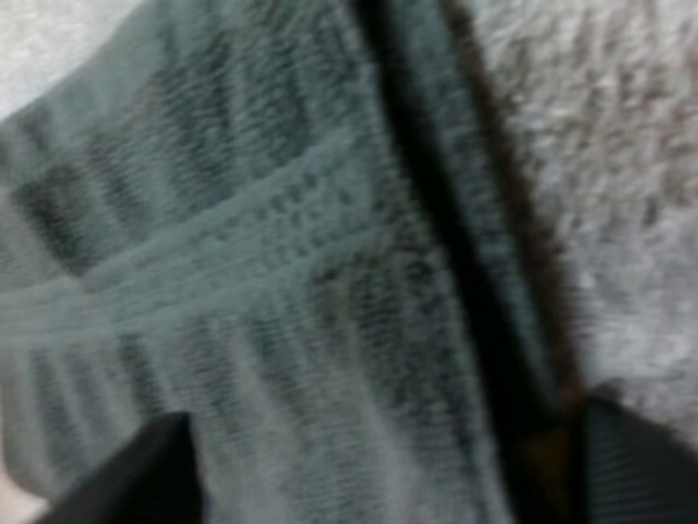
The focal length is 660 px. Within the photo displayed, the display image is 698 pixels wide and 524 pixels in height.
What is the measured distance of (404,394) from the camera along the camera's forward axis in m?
0.13

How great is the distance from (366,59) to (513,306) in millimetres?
49

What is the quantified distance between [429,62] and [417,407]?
6.4cm

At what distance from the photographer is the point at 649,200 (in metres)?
0.10

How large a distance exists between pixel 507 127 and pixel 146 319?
118 mm

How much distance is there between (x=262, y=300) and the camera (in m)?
0.15

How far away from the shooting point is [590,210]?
0.10 metres

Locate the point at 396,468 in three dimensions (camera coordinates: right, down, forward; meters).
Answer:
(0.008, 0.040, 0.137)

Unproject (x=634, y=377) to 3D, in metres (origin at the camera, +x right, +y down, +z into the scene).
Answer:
(0.045, 0.017, 0.110)

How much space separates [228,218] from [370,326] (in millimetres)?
43

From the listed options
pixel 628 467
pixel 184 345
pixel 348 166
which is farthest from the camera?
pixel 184 345

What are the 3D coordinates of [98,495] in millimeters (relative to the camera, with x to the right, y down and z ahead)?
(-32, 27, 83)

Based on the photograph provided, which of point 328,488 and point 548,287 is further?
point 328,488

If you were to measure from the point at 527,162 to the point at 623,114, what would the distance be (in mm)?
16

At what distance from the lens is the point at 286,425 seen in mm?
158

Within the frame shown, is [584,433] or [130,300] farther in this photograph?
[130,300]

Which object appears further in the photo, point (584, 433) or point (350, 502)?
point (350, 502)

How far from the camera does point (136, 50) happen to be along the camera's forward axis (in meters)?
0.16

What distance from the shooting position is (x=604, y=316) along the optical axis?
0.359 feet

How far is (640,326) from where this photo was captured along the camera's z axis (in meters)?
0.11

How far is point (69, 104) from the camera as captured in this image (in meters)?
0.18

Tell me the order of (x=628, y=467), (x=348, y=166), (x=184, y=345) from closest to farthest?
1. (x=628, y=467)
2. (x=348, y=166)
3. (x=184, y=345)

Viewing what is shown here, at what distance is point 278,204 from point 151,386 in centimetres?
8.7
